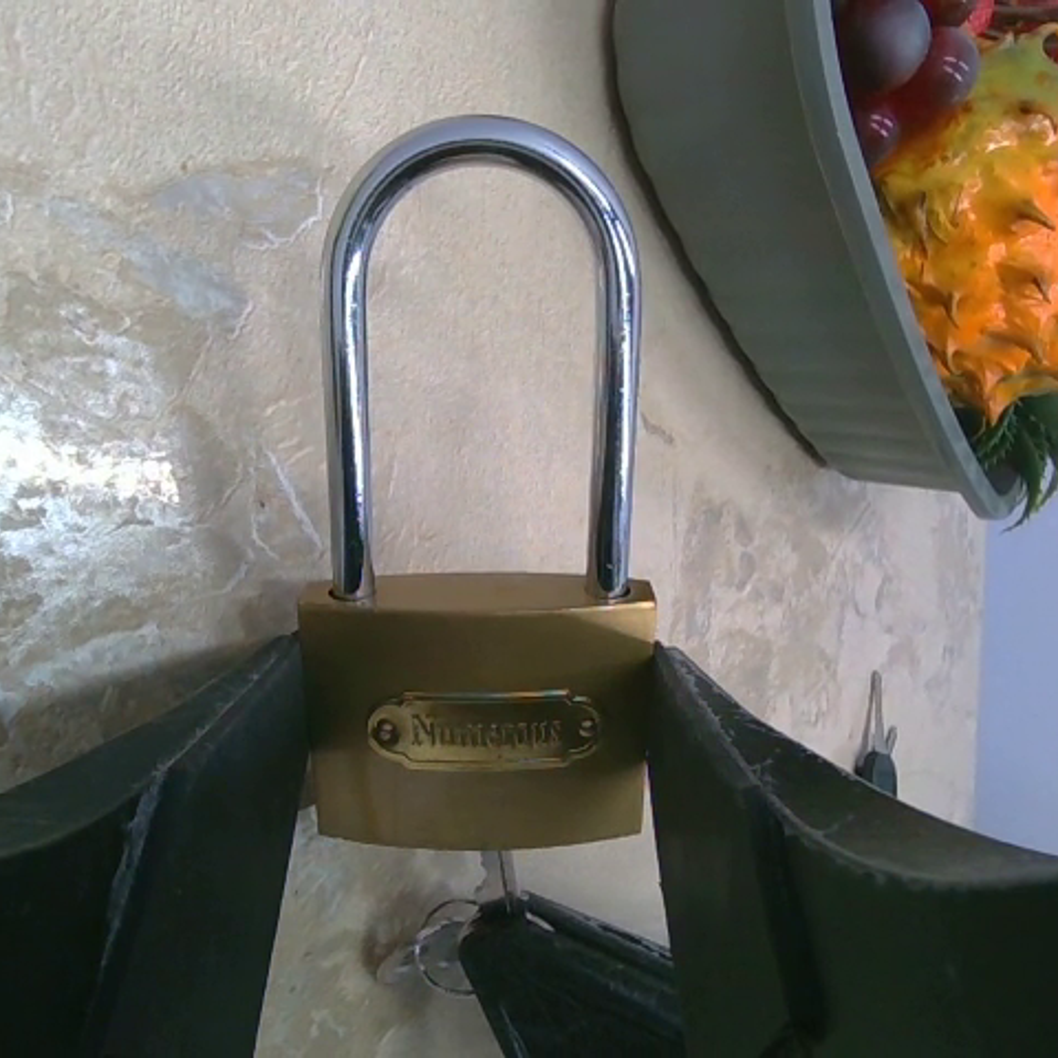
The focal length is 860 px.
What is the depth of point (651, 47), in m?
0.204
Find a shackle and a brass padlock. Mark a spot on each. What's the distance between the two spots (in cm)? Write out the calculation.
Shackle: pixel (452, 142), depth ≈ 11.4 cm
Brass padlock: pixel (477, 699), depth ≈ 13.7 cm
Difference across the image ≈ 7.9 cm
Depth difference = 13.7 - 11.4 = 2.3 cm
Straight-line distance = √(difference across the image² + depth difference²) = √(7.9² + 2.3²) = 8.2 cm
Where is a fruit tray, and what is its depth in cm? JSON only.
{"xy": [746, 148], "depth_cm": 19.8}
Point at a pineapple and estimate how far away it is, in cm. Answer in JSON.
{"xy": [1010, 203], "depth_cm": 21.7}
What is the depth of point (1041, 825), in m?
0.553
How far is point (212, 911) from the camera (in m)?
0.104
